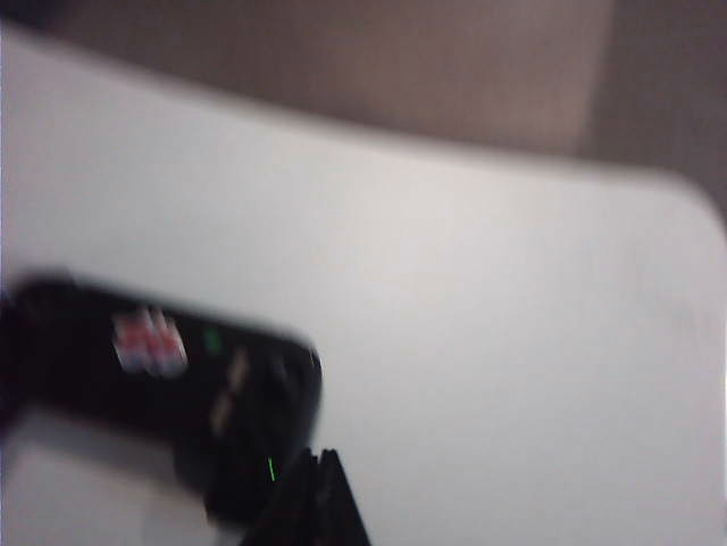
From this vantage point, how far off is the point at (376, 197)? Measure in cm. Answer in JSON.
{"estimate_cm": 38.8}

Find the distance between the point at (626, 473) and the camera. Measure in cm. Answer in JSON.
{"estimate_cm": 30.5}

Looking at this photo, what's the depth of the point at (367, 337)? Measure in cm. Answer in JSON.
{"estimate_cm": 34.6}

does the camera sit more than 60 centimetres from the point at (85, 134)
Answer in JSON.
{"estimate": false}

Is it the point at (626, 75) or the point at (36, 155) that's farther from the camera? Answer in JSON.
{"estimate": "point at (626, 75)"}

